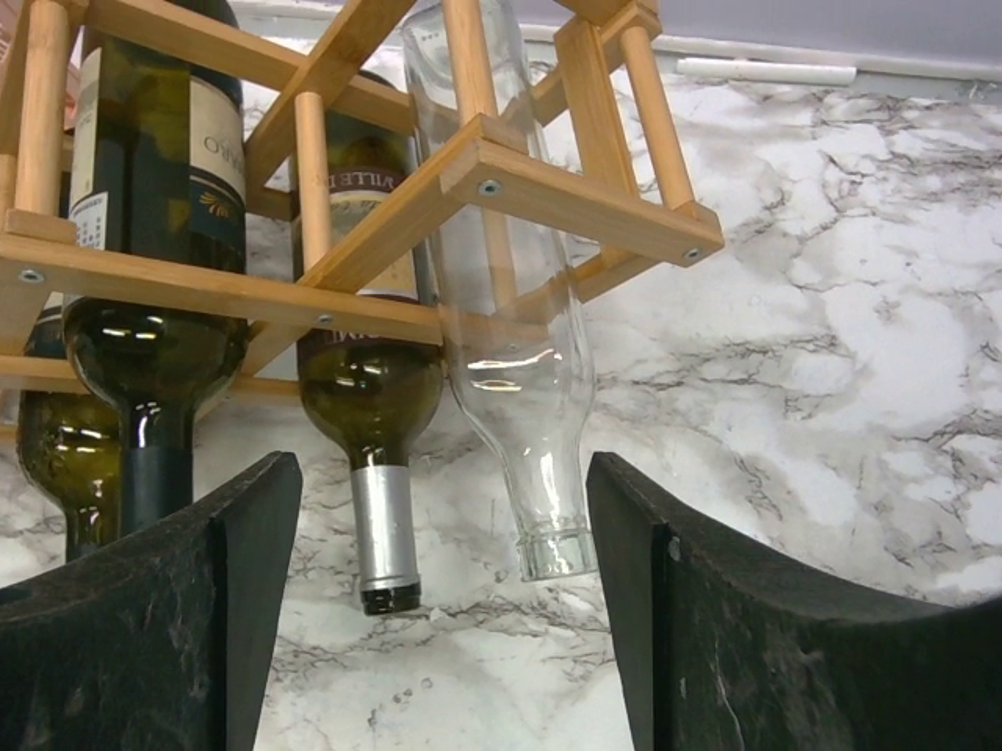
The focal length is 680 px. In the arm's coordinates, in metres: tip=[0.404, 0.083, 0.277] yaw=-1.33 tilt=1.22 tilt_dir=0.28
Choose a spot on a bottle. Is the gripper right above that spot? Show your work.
Bottle: pixel (371, 376)
Where the gripper would land: (514, 565)
Gap right in the picture ≈ -0.060 m
Gap up in the picture ≈ 0.081 m
Picture right, in the arm's axes = (cos(yaw), sin(yaw)) = (cos(-1.33), sin(-1.33)) = (0.238, -0.971)
Picture up, in the arm's axes = (-sin(yaw), cos(yaw)) = (0.971, 0.238)
Move = gap right × picture right + gap up × picture up = -0.060 × (0.238, -0.971) + 0.081 × (0.971, 0.238) = (0.064, 0.078) m
Target = tip + move = (0.404, 0.083) + (0.064, 0.078) = (0.468, 0.161) m
Length of the move = √(0.064² + 0.078²) = 0.101 m
Lined up (within 0.02 m)? 0.101 ≥ 0.02, so no
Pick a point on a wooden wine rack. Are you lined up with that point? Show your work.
Wooden wine rack: pixel (25, 262)
Where the gripper would land: (514, 565)
Gap right in the picture ≈ -0.138 m
Gap up in the picture ≈ 0.076 m
Picture right, in the arm's axes = (cos(yaw), sin(yaw)) = (cos(-1.33), sin(-1.33)) = (0.238, -0.971)
Picture up, in the arm's axes = (-sin(yaw), cos(yaw)) = (0.971, 0.238)
Move = gap right × picture right + gap up × picture up = -0.138 × (0.238, -0.971) + 0.076 × (0.971, 0.238) = (0.041, 0.152) m
Target = tip + move = (0.404, 0.083) + (0.041, 0.152) = (0.445, 0.235) m
Length of the move = √(0.041² + 0.152²) = 0.157 m
Lined up (within 0.02 m)? 0.157 ≥ 0.02, so no
